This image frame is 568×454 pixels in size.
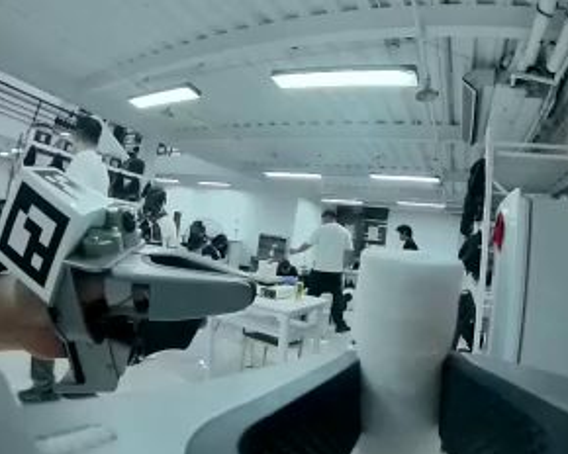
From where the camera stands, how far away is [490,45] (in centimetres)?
160.8

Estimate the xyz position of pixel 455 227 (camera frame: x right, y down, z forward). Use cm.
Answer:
(236.6, 3.5, 366.9)

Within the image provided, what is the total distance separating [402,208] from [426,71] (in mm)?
2360

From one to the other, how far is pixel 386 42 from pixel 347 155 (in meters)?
2.358

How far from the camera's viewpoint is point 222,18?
2285mm

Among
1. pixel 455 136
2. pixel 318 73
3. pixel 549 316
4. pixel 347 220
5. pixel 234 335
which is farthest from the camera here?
pixel 347 220

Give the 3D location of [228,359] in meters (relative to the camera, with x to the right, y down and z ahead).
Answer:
(-0.613, 1.313, 3.031)

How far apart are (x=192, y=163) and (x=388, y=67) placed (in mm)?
4301

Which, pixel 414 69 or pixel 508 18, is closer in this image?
pixel 508 18

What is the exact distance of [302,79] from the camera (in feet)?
7.355

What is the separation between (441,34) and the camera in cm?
148.2

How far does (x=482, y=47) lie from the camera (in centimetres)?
167.0

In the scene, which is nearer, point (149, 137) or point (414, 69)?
point (414, 69)

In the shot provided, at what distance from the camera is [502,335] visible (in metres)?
0.844

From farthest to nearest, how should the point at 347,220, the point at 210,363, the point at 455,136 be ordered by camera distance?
1. the point at 347,220
2. the point at 455,136
3. the point at 210,363

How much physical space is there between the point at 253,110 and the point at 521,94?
3338 mm

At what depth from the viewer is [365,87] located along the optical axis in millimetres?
2781

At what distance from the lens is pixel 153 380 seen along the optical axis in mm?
2396

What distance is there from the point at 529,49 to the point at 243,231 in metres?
4.671

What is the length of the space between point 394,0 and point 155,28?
2217 mm

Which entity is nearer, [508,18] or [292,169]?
[508,18]

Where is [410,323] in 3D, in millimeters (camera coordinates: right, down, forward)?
(39, 33, 89)

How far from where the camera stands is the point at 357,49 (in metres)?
2.217
